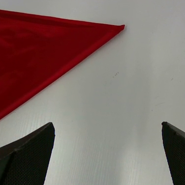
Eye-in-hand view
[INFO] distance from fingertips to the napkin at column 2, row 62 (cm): 31
